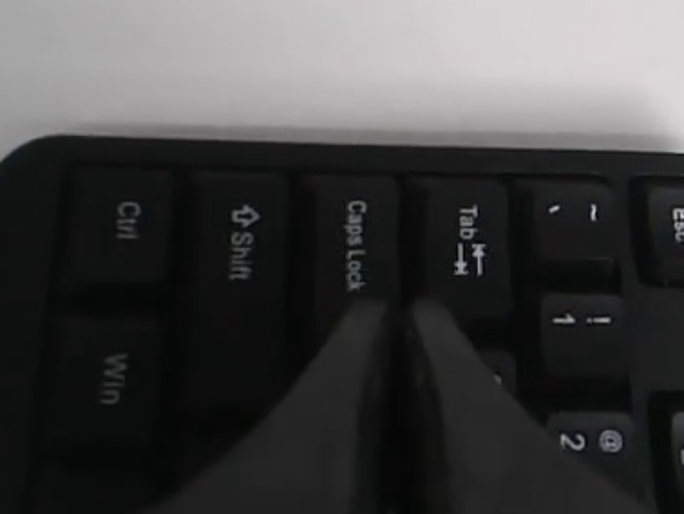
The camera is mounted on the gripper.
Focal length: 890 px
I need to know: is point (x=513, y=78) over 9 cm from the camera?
yep
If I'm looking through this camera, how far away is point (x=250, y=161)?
15 cm
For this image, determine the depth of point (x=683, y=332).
15 cm
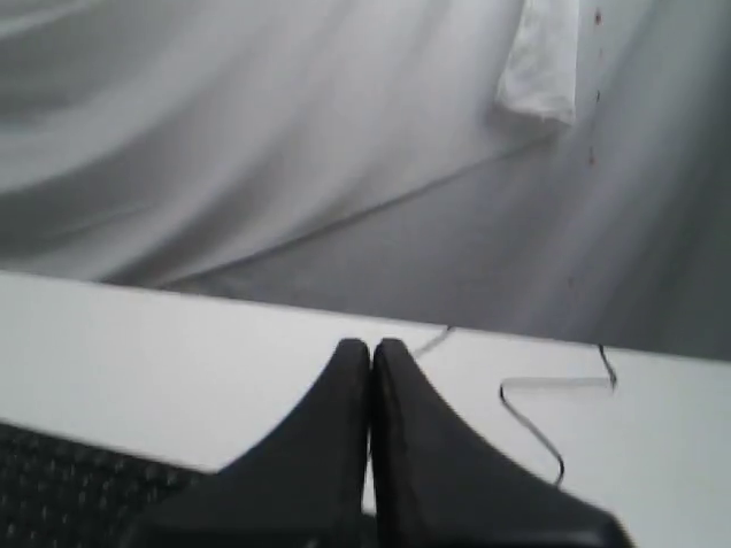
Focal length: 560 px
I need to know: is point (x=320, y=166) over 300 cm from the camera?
nope
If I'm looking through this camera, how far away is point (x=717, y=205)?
109 cm
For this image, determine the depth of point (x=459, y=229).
123 cm
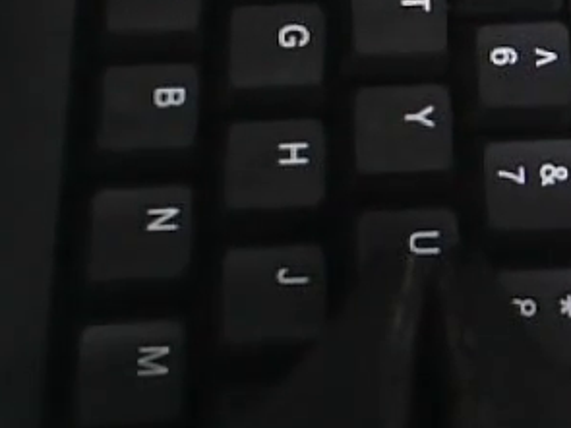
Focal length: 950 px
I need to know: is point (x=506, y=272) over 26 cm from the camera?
nope
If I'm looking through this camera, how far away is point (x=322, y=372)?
9 cm
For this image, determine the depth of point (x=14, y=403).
14 cm
